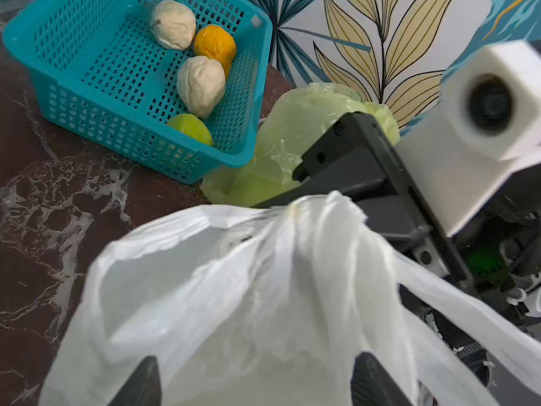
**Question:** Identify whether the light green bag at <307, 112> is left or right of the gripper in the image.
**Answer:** right

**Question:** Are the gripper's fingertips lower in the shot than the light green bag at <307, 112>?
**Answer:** yes

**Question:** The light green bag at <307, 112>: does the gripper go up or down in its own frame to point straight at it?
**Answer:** down

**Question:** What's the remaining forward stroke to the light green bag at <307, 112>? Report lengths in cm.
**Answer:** 33.8 centimeters

